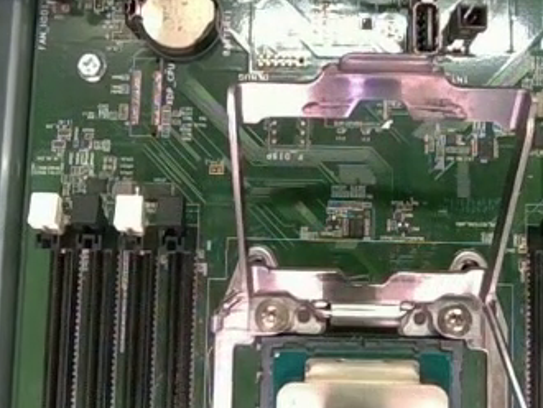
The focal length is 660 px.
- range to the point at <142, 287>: 173 millimeters.
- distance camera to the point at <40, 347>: 175 millimeters.
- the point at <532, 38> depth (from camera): 172 millimeters.
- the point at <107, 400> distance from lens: 172 millimeters.
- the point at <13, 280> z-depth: 175 millimeters.
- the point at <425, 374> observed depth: 163 millimeters.
